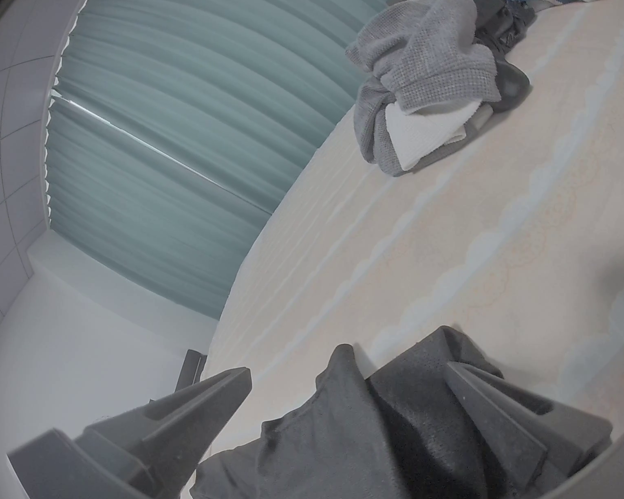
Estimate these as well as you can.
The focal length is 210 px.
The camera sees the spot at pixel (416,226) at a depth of 15.4cm.
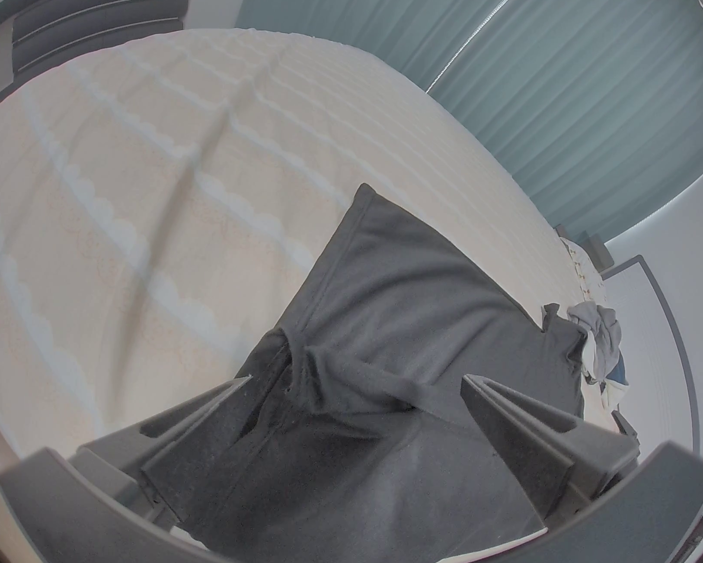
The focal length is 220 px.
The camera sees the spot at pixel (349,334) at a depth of 14.8cm.
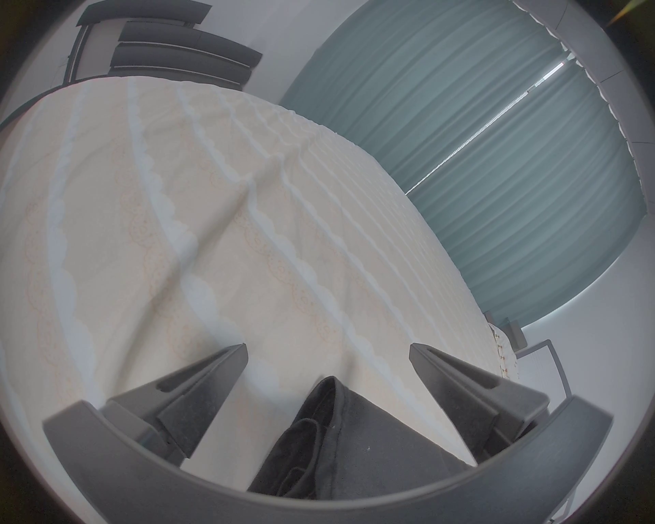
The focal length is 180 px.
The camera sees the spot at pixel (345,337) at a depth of 14.1cm.
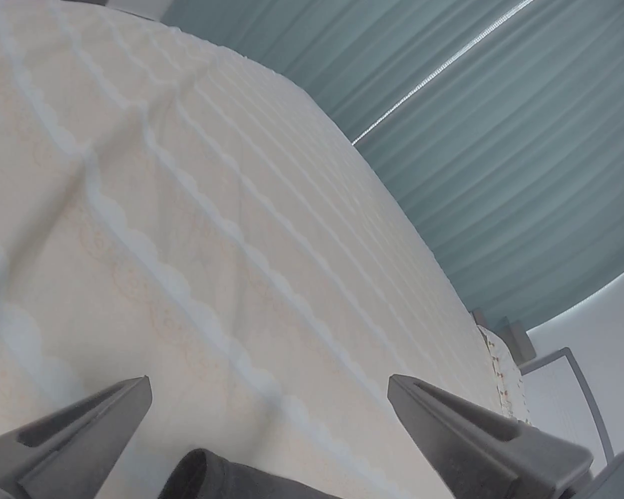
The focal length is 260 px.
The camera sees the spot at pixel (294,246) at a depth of 26.1cm.
